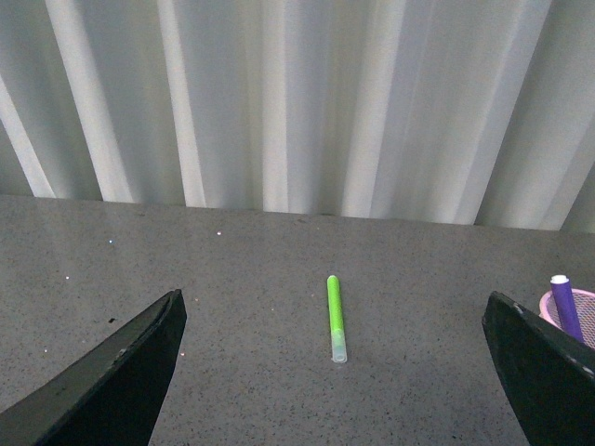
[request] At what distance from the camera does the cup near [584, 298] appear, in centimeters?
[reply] 37.8 cm
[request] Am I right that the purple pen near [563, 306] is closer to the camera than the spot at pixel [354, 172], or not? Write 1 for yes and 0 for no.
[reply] 1
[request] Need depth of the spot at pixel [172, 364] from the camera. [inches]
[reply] 3.6 in
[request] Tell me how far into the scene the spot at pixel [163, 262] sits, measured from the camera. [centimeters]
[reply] 55.1 cm
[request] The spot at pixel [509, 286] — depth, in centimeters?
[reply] 53.1 cm
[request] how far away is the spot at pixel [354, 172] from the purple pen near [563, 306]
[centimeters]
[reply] 36.1 cm
